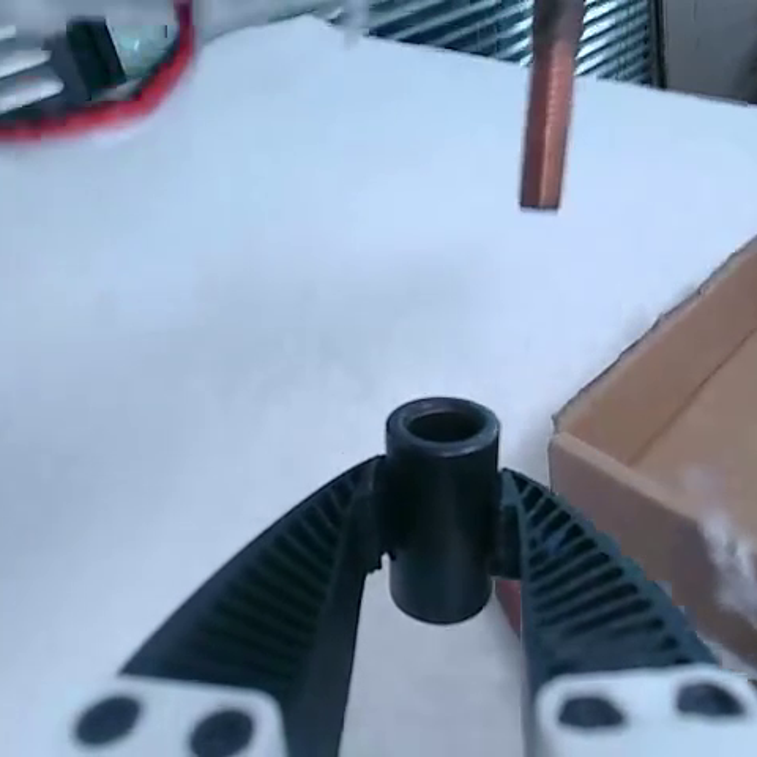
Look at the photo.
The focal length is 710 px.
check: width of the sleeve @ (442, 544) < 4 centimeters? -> Yes.
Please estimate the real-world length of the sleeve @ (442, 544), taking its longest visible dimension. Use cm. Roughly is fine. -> 4 centimeters.
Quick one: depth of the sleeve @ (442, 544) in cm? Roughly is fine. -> 12 centimeters.
